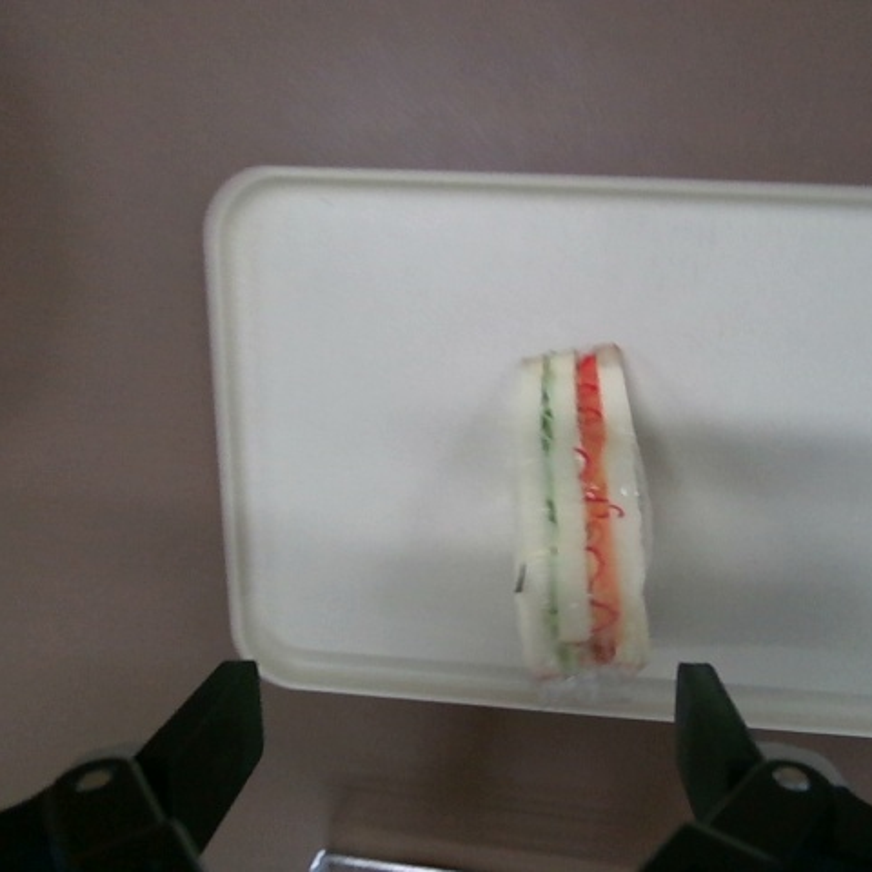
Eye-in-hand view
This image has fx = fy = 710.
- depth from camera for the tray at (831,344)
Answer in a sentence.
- The estimated depth of the tray at (831,344) from the camera is 32.6 centimetres.
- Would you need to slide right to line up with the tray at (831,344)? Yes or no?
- Yes
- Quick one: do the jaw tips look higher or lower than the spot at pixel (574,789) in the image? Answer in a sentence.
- In the image, the jaw tips appear higher than the spot at pixel (574,789).
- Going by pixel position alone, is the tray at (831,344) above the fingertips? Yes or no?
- Yes.
